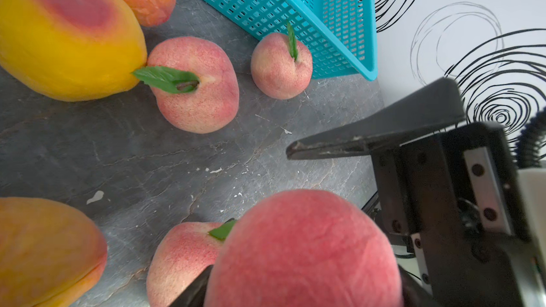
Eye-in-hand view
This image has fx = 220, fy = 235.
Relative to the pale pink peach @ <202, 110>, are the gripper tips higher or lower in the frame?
lower
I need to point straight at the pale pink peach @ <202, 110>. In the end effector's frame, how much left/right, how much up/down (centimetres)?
8.2 to the left and 3.4 up
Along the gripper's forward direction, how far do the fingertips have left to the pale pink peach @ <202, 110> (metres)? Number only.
0.113
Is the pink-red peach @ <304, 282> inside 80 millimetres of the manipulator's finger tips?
yes
